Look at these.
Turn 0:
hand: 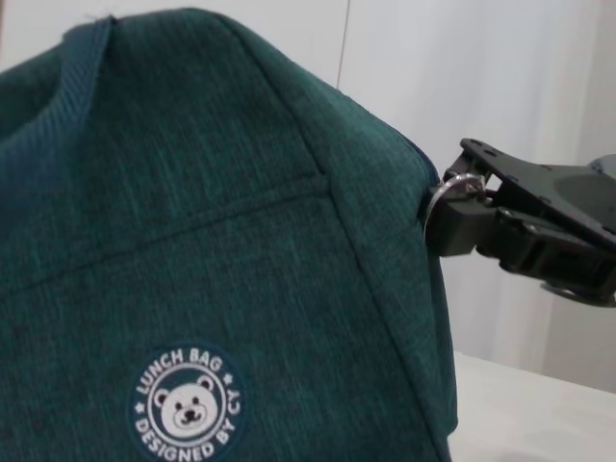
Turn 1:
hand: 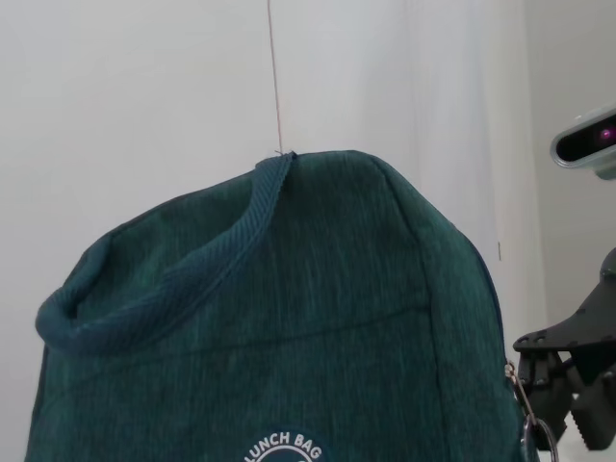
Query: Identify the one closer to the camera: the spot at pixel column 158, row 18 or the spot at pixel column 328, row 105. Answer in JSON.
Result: {"estimate": "spot at pixel column 158, row 18"}
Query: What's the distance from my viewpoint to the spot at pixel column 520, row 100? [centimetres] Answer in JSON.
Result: {"estimate_cm": 142.9}
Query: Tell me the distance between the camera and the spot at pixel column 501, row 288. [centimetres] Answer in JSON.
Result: {"estimate_cm": 124.8}
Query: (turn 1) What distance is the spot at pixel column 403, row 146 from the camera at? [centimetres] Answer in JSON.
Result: {"estimate_cm": 91.6}
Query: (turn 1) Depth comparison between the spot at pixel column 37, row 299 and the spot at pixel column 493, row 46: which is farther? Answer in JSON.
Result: {"estimate": "spot at pixel column 493, row 46"}
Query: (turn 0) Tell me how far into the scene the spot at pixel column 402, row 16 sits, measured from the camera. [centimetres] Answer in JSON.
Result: {"estimate_cm": 75.0}
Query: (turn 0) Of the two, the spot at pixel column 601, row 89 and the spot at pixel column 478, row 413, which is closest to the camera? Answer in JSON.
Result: {"estimate": "spot at pixel column 478, row 413"}
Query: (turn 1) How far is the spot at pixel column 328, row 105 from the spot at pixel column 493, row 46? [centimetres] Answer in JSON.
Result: {"estimate_cm": 69.7}
